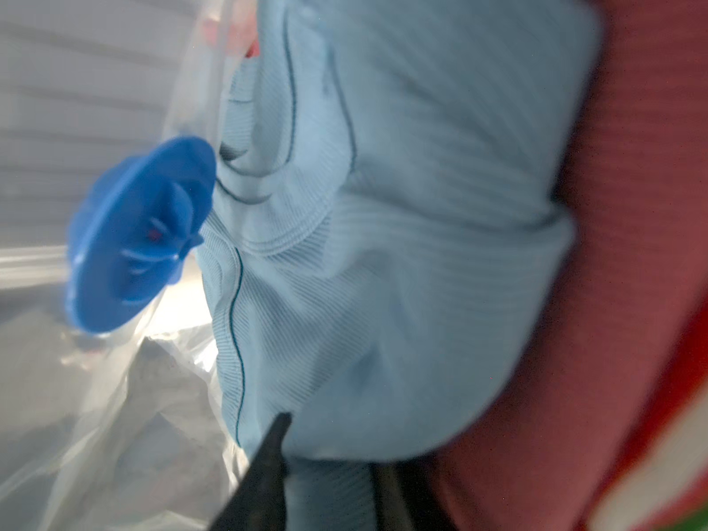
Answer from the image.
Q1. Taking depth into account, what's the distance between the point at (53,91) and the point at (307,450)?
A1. It comes to 394 mm.

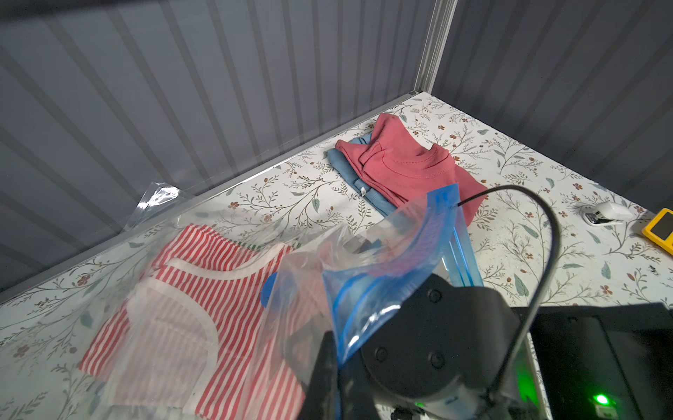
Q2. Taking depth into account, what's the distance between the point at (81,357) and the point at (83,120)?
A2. It comes to 287 mm.

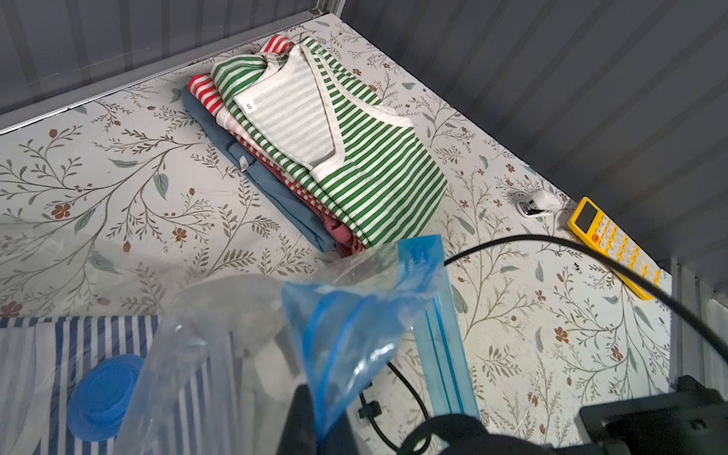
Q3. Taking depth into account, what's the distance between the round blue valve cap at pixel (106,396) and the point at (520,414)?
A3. It comes to 368 mm.

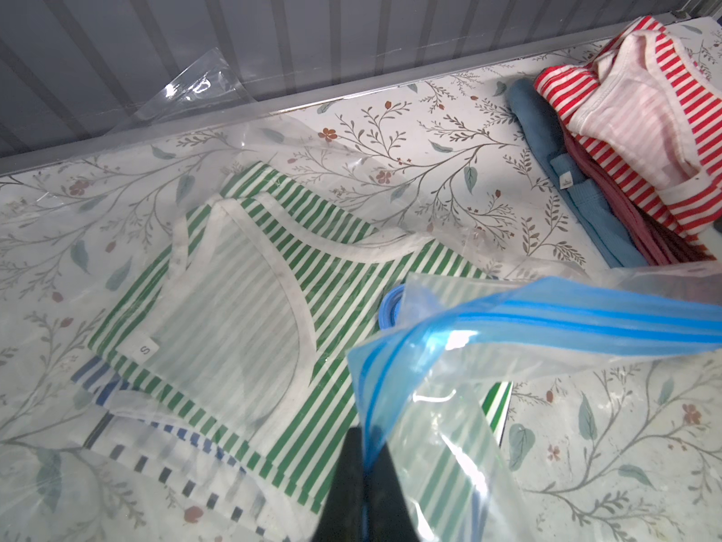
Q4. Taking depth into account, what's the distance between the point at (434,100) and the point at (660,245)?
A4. It comes to 254 mm.

